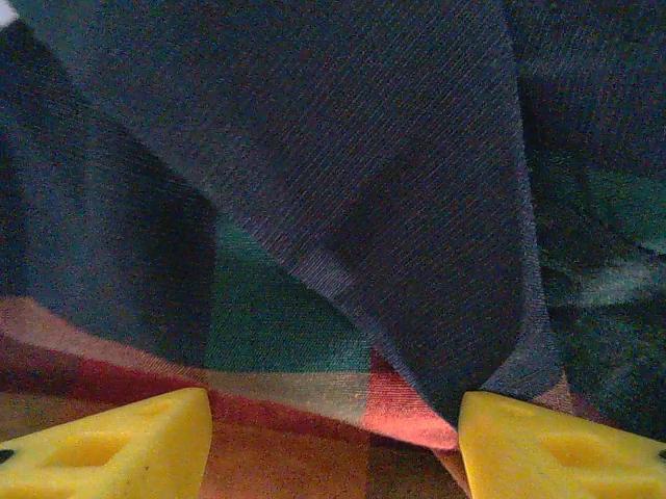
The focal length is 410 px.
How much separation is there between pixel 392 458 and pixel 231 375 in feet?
0.156

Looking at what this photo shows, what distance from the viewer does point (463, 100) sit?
0.245 ft

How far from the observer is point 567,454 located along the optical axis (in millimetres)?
71

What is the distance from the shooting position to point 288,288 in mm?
95

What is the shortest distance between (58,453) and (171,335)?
0.035 m

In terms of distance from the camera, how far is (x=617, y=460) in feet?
0.207

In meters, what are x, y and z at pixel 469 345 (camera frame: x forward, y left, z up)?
(0.085, -0.029, -0.019)

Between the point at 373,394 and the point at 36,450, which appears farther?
the point at 373,394

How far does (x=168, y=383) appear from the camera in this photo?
101 millimetres

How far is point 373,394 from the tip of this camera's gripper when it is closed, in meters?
0.009

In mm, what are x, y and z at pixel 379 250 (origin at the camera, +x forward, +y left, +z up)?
(82, -9, 1)

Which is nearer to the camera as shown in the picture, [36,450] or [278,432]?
[36,450]

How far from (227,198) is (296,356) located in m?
0.040

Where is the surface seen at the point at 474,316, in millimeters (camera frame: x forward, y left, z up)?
(84, -29, -13)

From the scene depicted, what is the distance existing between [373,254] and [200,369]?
52 mm

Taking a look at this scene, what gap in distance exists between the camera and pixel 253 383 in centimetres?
9.7

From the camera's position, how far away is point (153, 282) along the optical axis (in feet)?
0.308

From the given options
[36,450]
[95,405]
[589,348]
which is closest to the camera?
[36,450]

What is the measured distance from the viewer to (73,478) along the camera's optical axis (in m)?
0.057

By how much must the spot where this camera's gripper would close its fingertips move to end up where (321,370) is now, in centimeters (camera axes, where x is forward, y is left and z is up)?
(0.1, 0.3, 0.9)

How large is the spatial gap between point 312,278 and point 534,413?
4.9cm

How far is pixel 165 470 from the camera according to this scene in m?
0.071

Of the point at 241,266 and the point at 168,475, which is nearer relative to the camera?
the point at 168,475

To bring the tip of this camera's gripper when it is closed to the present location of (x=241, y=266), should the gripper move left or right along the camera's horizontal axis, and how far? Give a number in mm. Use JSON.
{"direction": "left", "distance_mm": 22}

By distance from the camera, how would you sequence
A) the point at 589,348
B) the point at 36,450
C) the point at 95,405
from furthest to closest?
the point at 95,405 > the point at 589,348 > the point at 36,450
